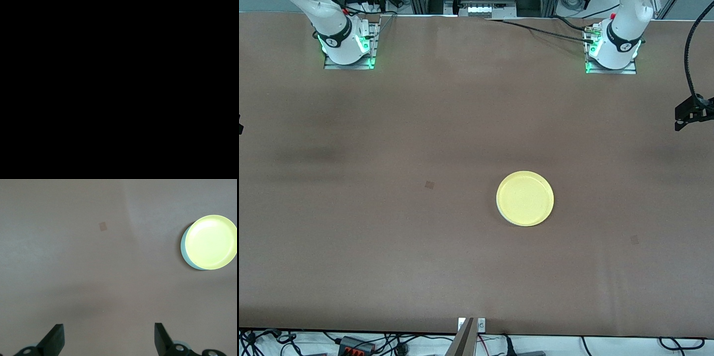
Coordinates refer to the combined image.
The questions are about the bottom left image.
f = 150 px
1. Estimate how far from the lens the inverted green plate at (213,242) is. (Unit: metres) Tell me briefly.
The camera sees the inverted green plate at (213,242) at a depth of 0.525 metres.
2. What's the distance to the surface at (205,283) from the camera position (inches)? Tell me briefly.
Looking through the camera, the surface at (205,283) is about 22.2 inches away.
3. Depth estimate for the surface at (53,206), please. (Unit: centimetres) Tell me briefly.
From the viewpoint of this photo, the surface at (53,206) is 54.3 centimetres away.
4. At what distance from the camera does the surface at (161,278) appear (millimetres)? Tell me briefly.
The distance between the lens and the surface at (161,278) is 565 millimetres.
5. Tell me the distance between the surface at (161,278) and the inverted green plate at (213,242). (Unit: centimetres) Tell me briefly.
The distance from the surface at (161,278) to the inverted green plate at (213,242) is 21.7 centimetres.
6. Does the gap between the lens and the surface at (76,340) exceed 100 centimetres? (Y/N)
N
